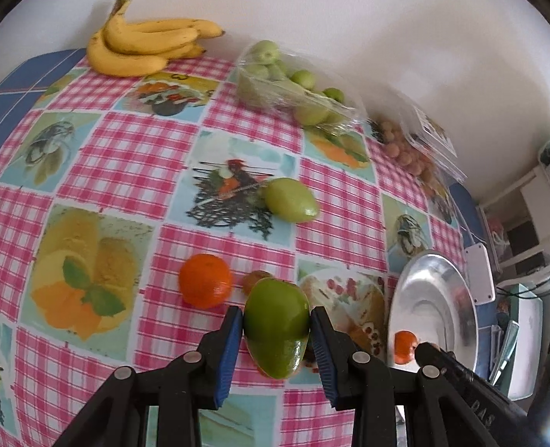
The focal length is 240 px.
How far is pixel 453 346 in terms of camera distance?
0.827ft

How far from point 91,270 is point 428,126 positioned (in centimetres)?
50.7

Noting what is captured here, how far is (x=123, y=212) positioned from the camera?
179mm

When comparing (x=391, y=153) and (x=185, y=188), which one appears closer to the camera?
(x=185, y=188)

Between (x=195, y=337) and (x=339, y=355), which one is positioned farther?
(x=195, y=337)

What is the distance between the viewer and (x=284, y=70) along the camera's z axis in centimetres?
32.3

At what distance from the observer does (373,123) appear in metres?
0.416

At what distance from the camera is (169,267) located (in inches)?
6.95

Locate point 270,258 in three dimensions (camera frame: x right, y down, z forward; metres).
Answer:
(-0.004, 0.032, 0.213)

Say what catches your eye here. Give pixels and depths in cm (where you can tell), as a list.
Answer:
- green mango (275,325): 10.8 cm
- small brown fruit (255,281)

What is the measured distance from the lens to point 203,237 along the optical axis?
19.9cm

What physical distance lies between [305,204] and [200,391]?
17.8cm

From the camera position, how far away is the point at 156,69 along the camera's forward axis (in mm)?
257

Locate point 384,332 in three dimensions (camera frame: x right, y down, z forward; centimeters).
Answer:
(12.2, 11.7, 22.3)

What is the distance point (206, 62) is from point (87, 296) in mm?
382

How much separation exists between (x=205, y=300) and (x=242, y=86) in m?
0.254

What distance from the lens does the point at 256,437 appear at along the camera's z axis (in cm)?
13.3

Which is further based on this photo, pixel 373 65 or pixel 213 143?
pixel 373 65
